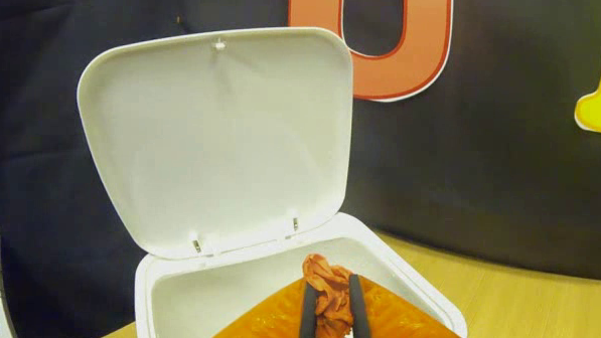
From the surface at column 543, row 272 to the surface at column 115, row 82 it is 68.6 cm.
Measured from the camera, the surface at column 115, row 82 is 16.5 cm away.
From the camera's viewpoint, the closer of the surface at column 286, row 53 and the surface at column 308, row 242 is the surface at column 286, row 53.
The depth of the surface at column 101, row 0 is 45.1 cm.
